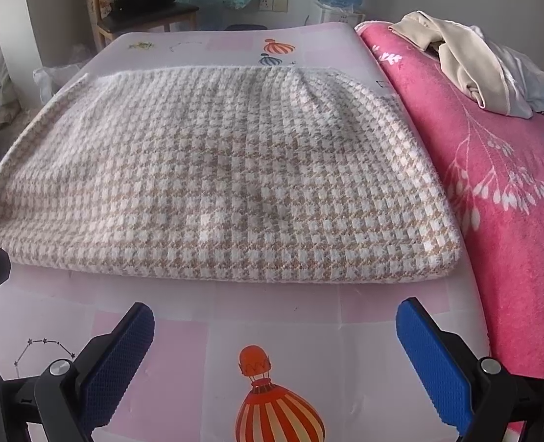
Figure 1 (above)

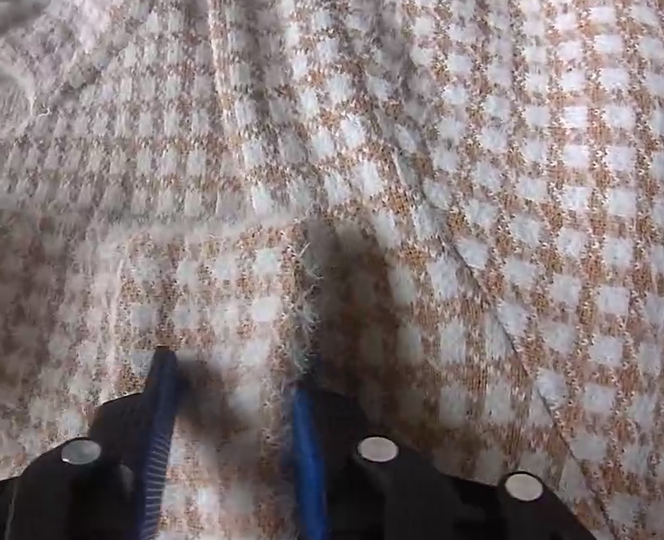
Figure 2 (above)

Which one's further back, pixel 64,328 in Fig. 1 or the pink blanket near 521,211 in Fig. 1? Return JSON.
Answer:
{"estimate": "pink blanket near 521,211 in Fig. 1"}
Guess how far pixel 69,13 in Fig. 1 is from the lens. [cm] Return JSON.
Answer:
{"estimate_cm": 109.8}
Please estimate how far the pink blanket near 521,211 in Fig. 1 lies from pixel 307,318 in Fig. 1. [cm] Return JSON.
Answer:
{"estimate_cm": 25.9}
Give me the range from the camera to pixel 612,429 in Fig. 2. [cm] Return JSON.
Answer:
{"estimate_cm": 10.7}
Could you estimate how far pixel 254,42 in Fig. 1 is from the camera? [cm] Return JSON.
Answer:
{"estimate_cm": 54.7}
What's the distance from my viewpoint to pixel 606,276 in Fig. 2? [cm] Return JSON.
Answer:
{"estimate_cm": 11.5}
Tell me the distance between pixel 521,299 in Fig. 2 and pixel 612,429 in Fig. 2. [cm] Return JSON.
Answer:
{"estimate_cm": 4.3}
